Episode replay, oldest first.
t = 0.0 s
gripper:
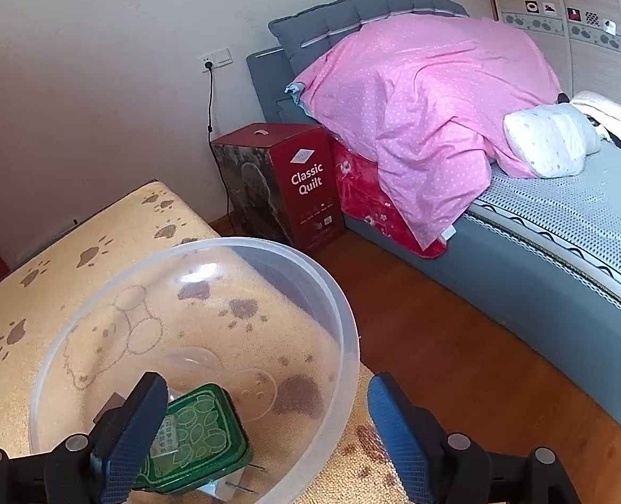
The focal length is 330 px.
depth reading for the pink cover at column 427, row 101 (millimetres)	848
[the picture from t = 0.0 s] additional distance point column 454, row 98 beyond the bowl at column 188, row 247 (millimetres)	556
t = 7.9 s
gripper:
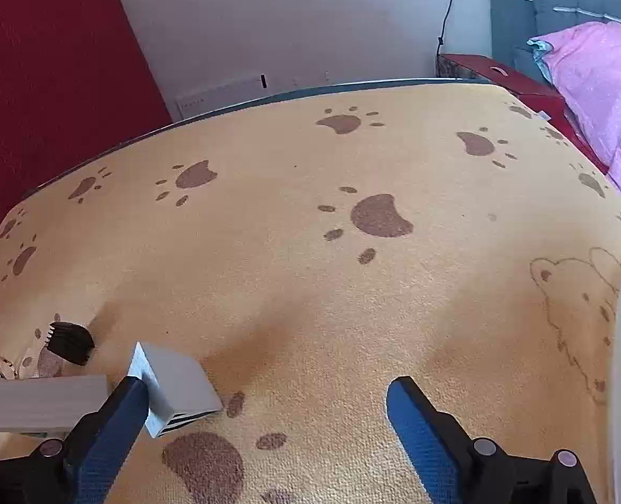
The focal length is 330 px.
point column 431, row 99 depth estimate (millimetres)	330
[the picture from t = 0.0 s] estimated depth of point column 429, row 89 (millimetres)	832
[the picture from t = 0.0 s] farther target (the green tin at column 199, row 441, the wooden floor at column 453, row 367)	wooden floor
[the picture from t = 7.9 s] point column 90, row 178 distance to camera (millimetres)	333
